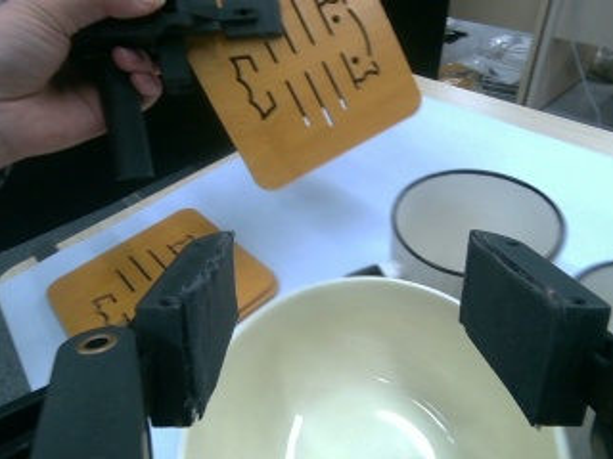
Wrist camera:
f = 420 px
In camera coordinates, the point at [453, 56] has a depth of 207.9cm.
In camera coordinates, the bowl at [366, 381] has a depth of 20.0cm.
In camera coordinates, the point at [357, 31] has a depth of 30.2cm.
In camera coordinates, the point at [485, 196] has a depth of 25.4cm.
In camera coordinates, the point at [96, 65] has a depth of 26.4cm.
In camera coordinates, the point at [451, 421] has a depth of 18.1cm.
